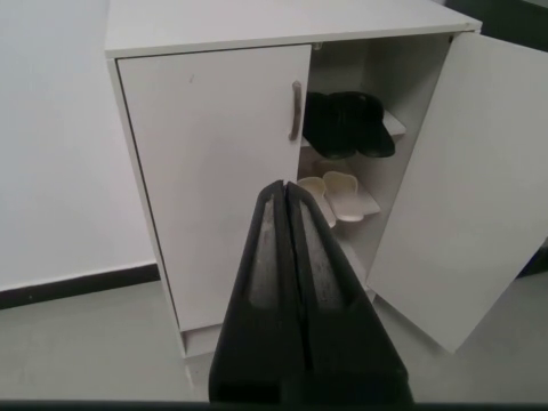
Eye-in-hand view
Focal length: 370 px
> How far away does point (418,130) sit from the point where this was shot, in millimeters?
785 mm
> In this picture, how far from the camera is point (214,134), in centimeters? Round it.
59 cm
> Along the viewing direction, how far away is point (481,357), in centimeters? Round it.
114 cm
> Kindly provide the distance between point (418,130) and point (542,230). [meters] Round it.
0.29 m
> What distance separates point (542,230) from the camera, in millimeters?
648 mm
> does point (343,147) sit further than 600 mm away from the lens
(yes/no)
yes
